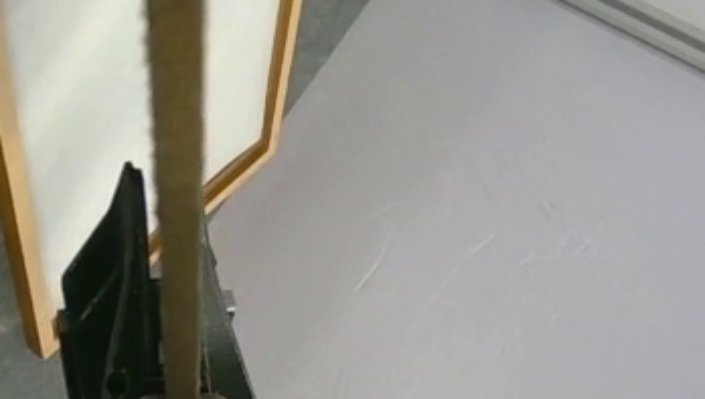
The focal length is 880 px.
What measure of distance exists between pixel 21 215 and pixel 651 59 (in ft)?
2.21

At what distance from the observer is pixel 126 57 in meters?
0.62

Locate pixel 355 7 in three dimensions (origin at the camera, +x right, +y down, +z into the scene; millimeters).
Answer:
(-2, -200, 963)

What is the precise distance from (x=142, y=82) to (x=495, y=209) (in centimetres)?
43.1

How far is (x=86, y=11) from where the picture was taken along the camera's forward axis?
55.5 centimetres

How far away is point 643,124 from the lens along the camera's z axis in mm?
960

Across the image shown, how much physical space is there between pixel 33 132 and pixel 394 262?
46.6 centimetres

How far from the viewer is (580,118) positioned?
0.97 meters

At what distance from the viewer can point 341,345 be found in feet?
3.03

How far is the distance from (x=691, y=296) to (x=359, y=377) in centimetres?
32.9

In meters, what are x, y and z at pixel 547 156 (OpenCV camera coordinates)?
(0.195, -0.041, 0.960)

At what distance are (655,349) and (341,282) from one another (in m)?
0.31

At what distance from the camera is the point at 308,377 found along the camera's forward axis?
0.92 m

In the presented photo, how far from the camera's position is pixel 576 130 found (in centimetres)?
96.5

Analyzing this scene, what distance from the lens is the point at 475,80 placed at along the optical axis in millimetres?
990

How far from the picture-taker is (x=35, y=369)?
2.493ft

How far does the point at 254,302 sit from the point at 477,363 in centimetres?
23.9

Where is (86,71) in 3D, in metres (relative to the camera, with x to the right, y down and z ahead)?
(-0.182, -0.087, 0.588)
